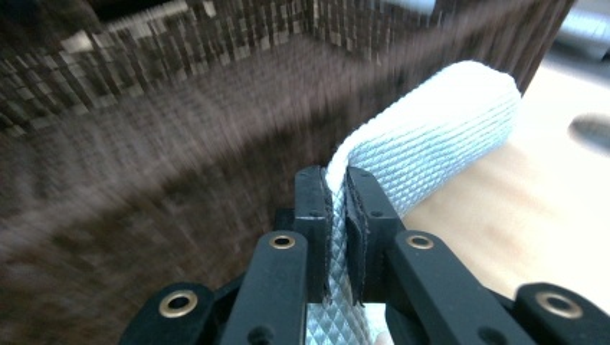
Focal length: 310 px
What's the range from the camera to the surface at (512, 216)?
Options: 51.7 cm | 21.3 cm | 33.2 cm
21.3 cm
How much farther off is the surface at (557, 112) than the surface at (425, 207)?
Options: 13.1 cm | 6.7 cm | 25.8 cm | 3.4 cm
6.7 cm
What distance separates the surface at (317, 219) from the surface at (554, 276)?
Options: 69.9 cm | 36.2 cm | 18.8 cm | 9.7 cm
18.8 cm
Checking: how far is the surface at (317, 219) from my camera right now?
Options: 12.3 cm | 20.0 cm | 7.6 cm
7.6 cm
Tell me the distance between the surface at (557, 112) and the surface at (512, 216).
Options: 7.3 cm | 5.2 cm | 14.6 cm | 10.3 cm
14.6 cm
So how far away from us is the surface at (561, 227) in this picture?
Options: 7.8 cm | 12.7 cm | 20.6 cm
20.6 cm
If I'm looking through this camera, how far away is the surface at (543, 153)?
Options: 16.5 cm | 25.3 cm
25.3 cm
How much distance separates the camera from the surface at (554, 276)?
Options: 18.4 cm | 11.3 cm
18.4 cm
